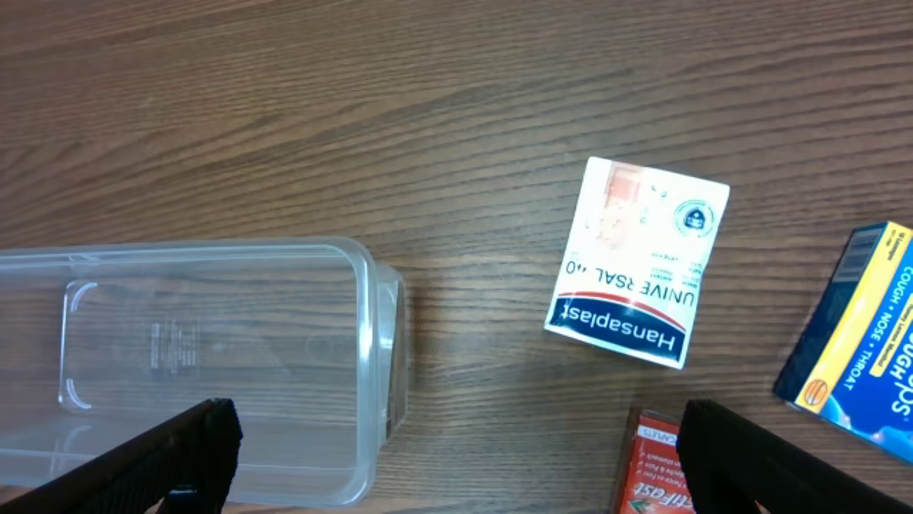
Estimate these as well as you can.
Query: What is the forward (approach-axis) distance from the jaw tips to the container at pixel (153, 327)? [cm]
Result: 23.6
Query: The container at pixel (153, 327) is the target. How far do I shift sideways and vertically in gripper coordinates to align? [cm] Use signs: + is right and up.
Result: -24.0, -13.3
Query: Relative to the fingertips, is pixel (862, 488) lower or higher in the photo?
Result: lower
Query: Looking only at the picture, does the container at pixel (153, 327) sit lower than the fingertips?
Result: no
